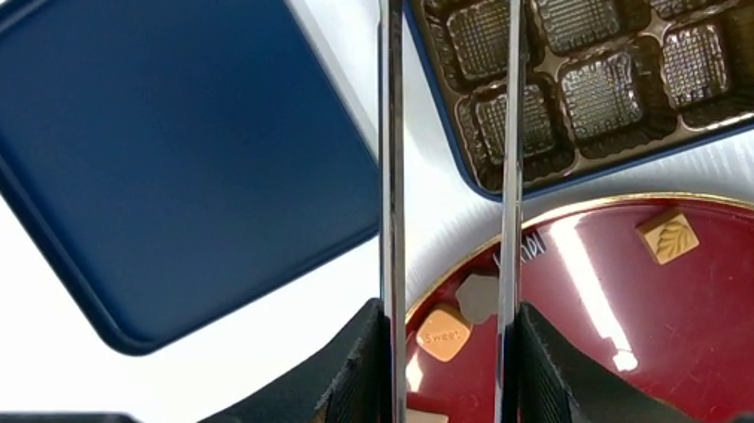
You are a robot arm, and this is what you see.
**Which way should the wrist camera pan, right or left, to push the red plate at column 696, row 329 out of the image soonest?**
Left.

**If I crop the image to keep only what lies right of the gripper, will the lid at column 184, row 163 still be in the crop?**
No.

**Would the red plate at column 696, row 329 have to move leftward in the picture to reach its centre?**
Yes.

